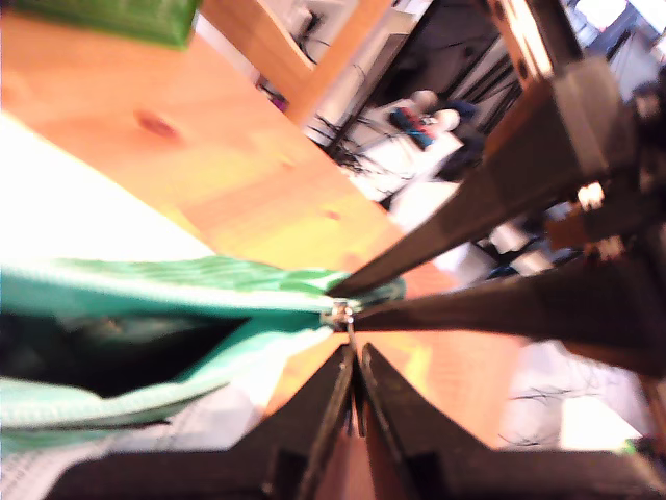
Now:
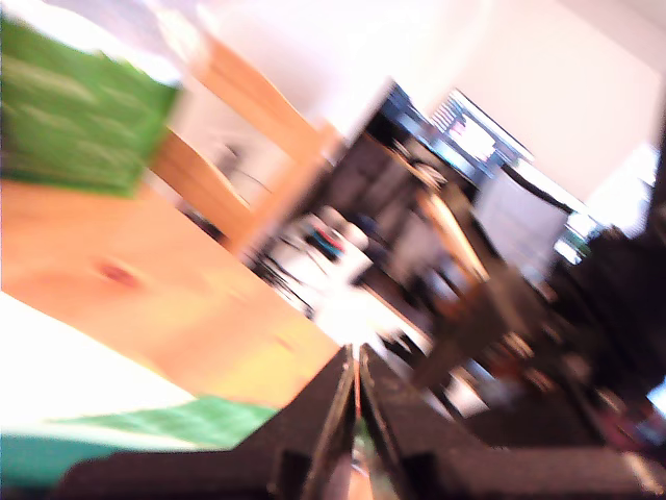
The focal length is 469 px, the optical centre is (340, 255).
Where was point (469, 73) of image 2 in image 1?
out of view
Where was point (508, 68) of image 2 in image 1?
out of view
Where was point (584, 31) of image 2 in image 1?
out of view
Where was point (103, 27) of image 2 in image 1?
out of view
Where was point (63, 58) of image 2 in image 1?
out of view
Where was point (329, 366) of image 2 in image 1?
on the gripper
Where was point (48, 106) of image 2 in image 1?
out of view
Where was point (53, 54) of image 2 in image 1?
out of view
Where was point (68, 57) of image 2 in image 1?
out of view
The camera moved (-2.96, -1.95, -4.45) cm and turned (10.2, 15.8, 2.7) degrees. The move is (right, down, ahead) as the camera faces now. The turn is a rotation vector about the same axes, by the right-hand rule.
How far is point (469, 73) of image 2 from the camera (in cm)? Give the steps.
In image 1: out of view, so can't triangulate
Depth by eye ≈ 292.2 cm
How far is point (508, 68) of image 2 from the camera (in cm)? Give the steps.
In image 1: out of view, so can't triangulate
Depth by eye ≈ 290.2 cm
